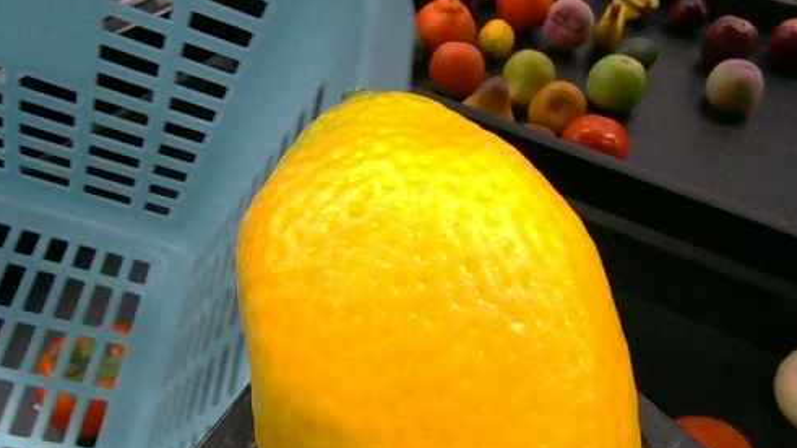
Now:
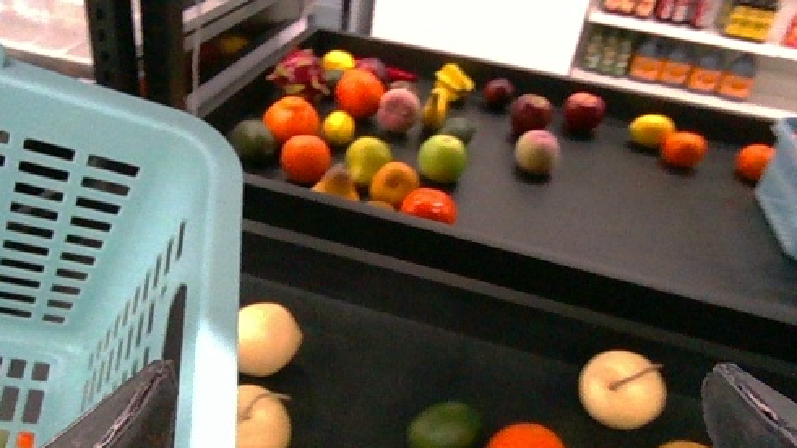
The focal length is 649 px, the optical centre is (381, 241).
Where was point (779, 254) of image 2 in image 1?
out of view
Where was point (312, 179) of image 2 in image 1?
[463, 92]
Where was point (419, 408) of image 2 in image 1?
hidden
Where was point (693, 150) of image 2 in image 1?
out of view
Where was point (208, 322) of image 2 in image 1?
moved
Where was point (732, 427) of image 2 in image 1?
on the gripper
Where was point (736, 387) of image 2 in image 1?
on the gripper
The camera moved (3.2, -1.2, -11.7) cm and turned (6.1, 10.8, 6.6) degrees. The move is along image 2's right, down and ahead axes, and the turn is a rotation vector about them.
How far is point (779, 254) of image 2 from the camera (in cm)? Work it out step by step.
Match in image 1: out of view, so can't triangulate
Depth ≈ 108.3 cm
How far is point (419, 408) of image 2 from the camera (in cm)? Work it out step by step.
Match in image 1: hidden, so can't triangulate
Depth ≈ 71.1 cm
